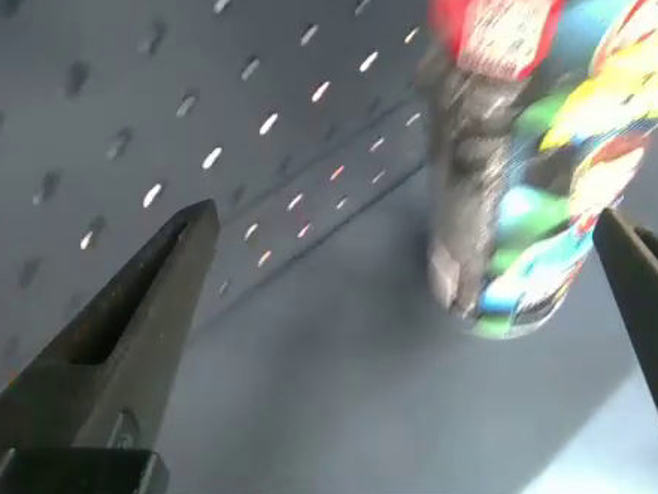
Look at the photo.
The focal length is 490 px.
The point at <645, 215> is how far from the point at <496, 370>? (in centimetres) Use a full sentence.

A straight line from the point at <496, 370> to the point at <645, 215> would be 12.8cm long.

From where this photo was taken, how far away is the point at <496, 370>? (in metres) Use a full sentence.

The camera sees the point at <496, 370> at a depth of 0.213m.

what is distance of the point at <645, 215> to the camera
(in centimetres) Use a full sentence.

The camera sees the point at <645, 215> at a depth of 25.3cm.

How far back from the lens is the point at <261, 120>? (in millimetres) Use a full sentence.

Measured from the camera, the point at <261, 120> is 182mm away.

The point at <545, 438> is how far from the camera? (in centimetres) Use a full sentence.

Relative to the camera, the point at <545, 438> sits at a depth of 19.6cm.

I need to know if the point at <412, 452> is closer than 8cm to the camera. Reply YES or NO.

NO

